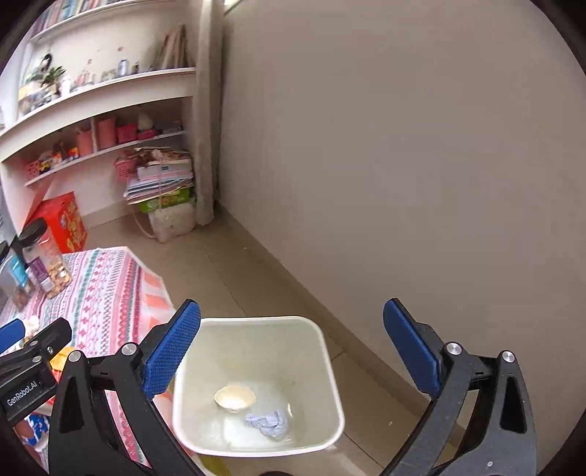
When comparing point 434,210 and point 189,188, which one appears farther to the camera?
point 189,188

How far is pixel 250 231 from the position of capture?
87.3cm

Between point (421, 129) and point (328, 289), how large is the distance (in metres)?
0.439

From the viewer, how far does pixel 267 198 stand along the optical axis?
712 mm

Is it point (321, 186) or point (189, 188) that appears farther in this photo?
point (189, 188)

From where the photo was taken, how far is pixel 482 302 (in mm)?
259

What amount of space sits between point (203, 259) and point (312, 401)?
0.692 metres

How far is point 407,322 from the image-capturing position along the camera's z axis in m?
0.081

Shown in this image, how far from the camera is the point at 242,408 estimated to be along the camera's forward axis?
369mm

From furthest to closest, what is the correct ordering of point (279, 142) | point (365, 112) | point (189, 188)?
point (189, 188) → point (279, 142) → point (365, 112)

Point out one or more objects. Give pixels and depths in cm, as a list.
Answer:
- paper cup [234, 397]: 38.4 cm
- bin [256, 322]: 35.2 cm

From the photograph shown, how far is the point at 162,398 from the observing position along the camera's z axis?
0.845ft

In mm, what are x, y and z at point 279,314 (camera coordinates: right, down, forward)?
(-46, 233, 673)

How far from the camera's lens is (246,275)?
0.810m

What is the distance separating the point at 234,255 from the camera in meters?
0.891

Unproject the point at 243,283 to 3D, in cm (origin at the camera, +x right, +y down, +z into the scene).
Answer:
(-17.7, 15.5, 77.2)

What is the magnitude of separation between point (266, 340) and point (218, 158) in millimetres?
865

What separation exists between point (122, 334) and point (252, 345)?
0.799 feet
